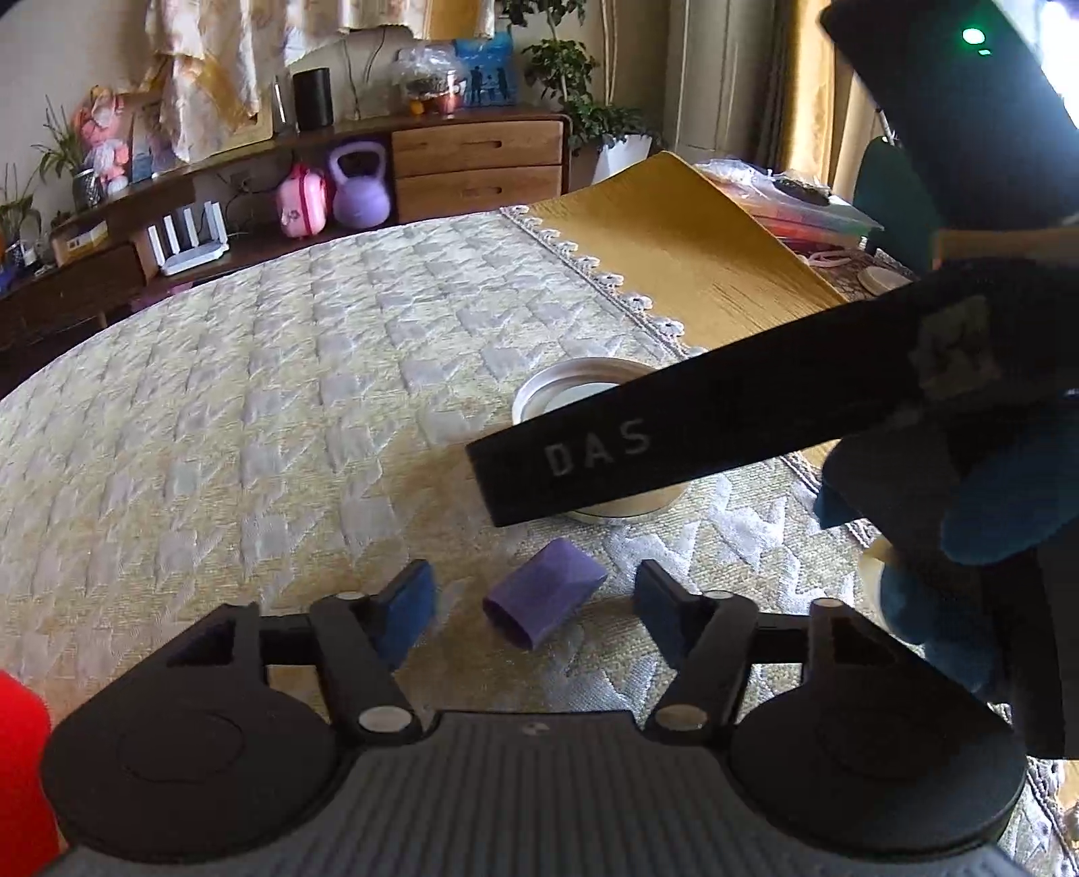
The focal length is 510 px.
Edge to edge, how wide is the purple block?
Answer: 2.1cm
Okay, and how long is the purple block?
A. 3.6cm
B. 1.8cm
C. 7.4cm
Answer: A
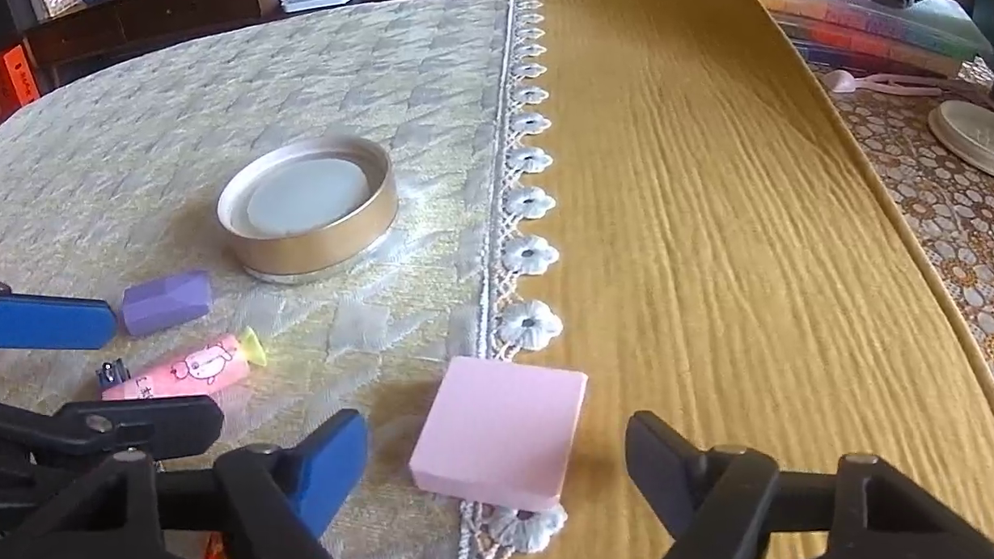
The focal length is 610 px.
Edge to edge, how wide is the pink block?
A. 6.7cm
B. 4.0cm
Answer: B
